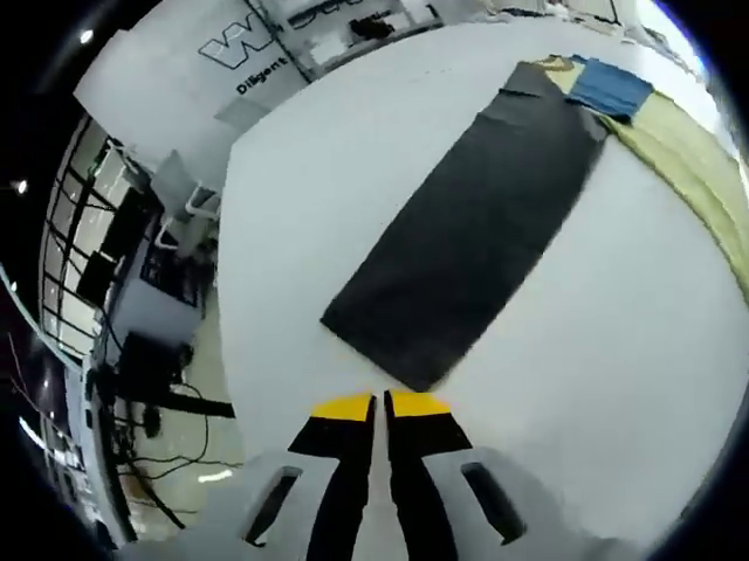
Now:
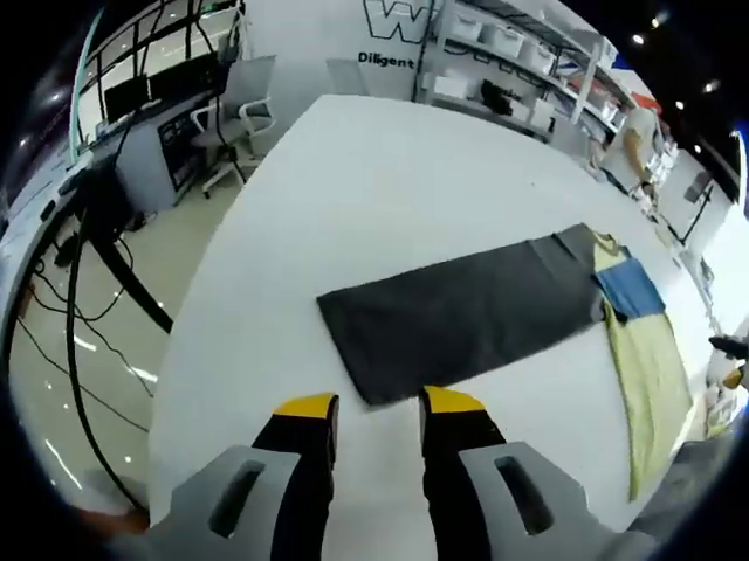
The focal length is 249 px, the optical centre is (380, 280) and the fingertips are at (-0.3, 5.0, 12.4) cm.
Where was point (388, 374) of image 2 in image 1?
[424, 350]
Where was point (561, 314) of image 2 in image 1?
[563, 160]
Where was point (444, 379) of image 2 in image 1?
[485, 319]
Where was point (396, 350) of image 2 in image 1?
[419, 319]
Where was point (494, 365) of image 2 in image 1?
[530, 263]
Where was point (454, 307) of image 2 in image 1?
[452, 234]
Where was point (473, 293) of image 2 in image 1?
[461, 205]
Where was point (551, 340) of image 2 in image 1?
[573, 192]
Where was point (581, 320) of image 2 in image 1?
[588, 149]
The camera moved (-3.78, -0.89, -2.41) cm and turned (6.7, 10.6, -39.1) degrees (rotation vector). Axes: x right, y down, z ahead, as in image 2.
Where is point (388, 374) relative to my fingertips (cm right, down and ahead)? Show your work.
Match in image 1: (424, 350)
Lens distortion: small
With the camera's turn undone = (424, 350) rotated by (-6.7, -10.6, 39.1) degrees = (316, 378)
Disparity in x = 316 − 388 = -72 px
Pixels from centre = 316 − 380 = -64 px
Depth = (focal length × move right − pixels from centre × move ahead) / disparity = (249 × (-3.78) − (-64) × (-2.41)) / (-72) = (-941.22 − 154.24) / (-72) = -1095.46 / (-72) = 15.2 cm
Right of the camera ≈ 0.5 cm
Down from the camera ≈ 6.1 cm
From the fingertips = (right, down, depth) − fingertips = (0.5, 6.1, 15.2) − (-0.3, 5.0, 12.4) = (0.8, 1.1, 2.8) cm
Would closing now pinch that exact spot? no
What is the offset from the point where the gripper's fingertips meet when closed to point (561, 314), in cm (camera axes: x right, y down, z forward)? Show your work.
Match in image 1: (563, 160)
Lens distortion: too large to triangulate
Depth by eye ≈ 20.4 cm
Right of the camera ≈ 18.5 cm
Down from the camera ≈ 3.6 cm
From the fingertips = (right, down, depth) − fingertips = (18.5, 3.6, 20.4) − (-0.3, 5.0, 12.4) = (18.8, -1.4, 8.0) cm
Would closing now pinch that exact spot? no
